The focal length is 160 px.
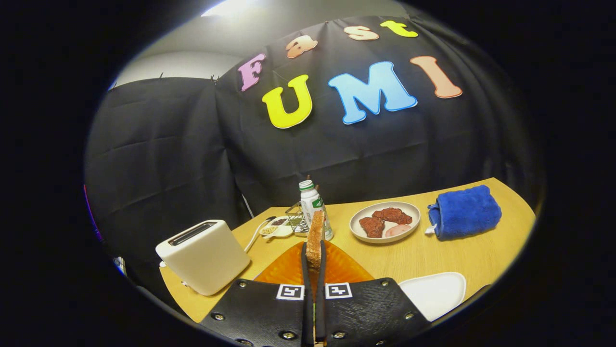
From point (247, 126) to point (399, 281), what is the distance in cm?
113.7

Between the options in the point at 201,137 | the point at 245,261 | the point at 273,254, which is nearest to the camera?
the point at 245,261

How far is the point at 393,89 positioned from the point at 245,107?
3.065 ft

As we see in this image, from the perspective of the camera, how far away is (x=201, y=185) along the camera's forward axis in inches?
34.78

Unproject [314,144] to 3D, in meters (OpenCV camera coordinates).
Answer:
(0.009, -0.200, 0.759)

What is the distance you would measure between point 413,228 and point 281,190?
0.752 metres

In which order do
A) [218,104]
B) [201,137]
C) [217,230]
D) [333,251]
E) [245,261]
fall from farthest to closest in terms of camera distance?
[218,104] → [201,137] → [245,261] → [217,230] → [333,251]

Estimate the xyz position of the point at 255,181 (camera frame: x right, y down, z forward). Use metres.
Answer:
(-0.387, 0.017, 1.017)

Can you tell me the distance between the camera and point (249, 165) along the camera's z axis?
1.001 meters

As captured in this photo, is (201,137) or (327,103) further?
(201,137)

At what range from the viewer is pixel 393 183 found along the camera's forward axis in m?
0.624

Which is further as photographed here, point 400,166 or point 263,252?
point 400,166

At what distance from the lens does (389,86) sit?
0.525 metres

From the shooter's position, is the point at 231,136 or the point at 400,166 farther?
the point at 231,136

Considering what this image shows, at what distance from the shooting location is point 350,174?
70.6cm

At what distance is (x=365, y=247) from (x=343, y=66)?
890 mm

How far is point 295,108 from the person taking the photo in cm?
76.5

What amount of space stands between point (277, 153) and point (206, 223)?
61.0 cm

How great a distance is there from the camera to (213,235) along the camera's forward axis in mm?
284

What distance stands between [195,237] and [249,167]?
32.10 inches

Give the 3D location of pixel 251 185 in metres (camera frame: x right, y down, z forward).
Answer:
(-0.425, 0.048, 1.048)

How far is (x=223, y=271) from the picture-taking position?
10.46 inches

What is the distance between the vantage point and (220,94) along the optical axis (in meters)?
1.012
